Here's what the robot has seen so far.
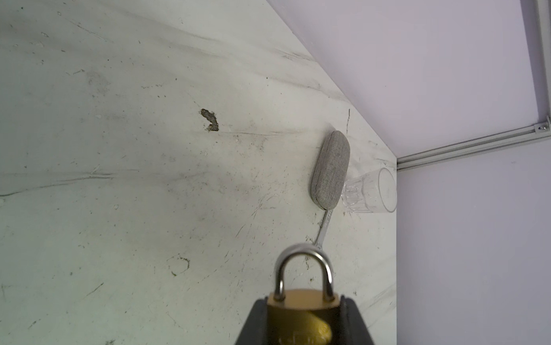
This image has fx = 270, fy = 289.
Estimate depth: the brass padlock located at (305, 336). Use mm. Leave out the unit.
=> 76
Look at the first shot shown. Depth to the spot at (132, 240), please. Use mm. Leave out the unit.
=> 281
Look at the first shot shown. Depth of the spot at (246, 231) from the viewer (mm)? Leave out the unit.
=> 372
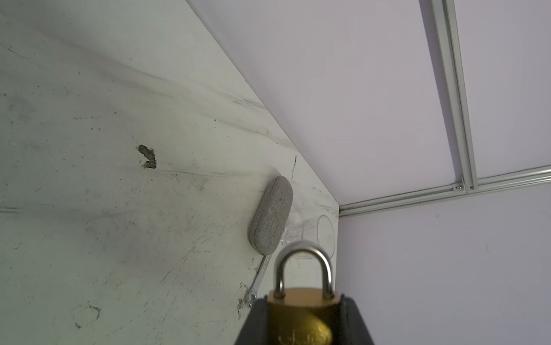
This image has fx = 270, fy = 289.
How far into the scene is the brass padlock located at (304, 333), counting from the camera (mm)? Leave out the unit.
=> 76
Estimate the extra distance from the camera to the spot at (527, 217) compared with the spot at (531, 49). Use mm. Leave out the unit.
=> 178
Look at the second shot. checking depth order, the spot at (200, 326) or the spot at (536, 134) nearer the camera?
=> spot at (200, 326)
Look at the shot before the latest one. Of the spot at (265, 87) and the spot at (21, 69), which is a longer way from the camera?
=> spot at (265, 87)
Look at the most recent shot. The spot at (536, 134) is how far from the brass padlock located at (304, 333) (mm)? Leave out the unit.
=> 748
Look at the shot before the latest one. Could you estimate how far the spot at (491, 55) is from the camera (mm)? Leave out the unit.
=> 483
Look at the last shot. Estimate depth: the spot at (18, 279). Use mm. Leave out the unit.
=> 254
